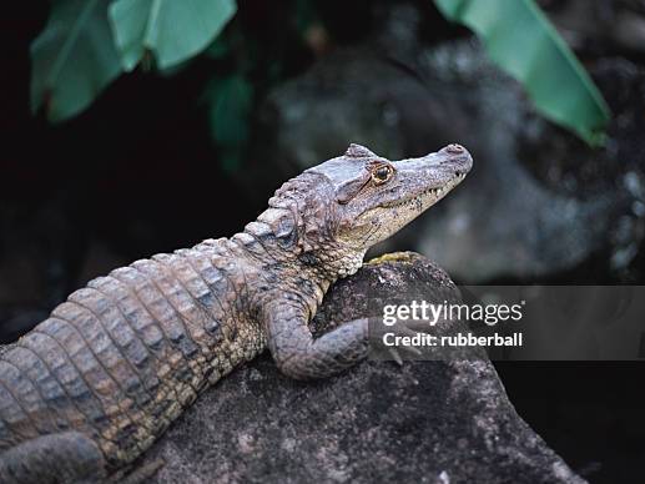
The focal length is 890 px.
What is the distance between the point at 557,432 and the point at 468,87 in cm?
294

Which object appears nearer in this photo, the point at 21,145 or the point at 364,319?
the point at 364,319

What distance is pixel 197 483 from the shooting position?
10.6 ft

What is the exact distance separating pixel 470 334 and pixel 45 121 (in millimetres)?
4824

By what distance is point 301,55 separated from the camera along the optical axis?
7.35m

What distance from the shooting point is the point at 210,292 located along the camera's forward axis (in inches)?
136

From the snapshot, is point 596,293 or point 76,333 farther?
point 596,293

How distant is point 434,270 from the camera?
4034mm

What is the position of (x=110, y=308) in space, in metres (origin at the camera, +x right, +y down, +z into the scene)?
(-0.80, 0.25, 3.33)

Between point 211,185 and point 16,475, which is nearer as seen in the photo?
point 16,475

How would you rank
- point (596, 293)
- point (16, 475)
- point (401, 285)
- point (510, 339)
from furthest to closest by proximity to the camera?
1. point (596, 293)
2. point (510, 339)
3. point (401, 285)
4. point (16, 475)

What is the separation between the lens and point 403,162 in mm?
4001

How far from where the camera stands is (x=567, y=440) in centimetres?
552

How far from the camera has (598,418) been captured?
19.2 feet

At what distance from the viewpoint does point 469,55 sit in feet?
24.1

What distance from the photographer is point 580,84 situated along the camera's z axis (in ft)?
17.3

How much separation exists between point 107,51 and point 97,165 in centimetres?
201

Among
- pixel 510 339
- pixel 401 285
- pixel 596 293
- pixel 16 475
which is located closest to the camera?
pixel 16 475

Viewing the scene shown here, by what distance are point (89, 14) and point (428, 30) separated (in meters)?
2.87

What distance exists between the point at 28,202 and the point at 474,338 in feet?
16.1

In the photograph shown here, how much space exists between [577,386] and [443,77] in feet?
8.80

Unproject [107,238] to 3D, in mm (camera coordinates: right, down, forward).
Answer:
(-1886, -27, 7774)

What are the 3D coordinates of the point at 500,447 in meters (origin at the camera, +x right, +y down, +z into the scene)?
(0.64, 0.74, 3.23)
